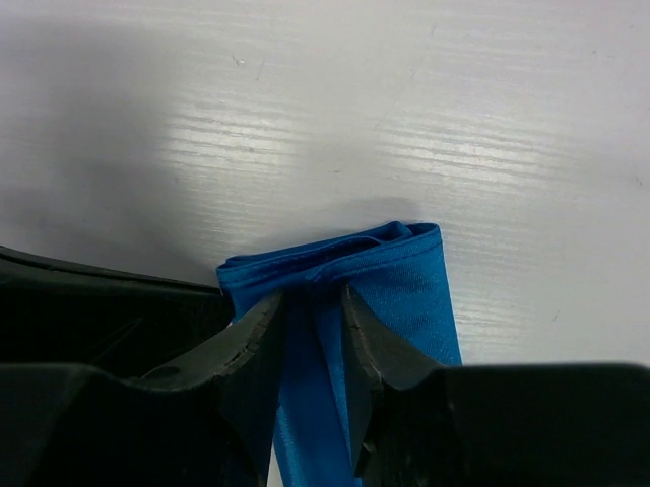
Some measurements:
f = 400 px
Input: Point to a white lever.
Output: I can't tell, because I don't see any white lever.
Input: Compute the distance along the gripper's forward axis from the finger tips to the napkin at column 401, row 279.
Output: Roughly 1.0 cm
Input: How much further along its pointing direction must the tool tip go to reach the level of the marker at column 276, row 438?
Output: There isn't a marker in this view.
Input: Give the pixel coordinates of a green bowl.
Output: This image doesn't seem to have a green bowl in it.
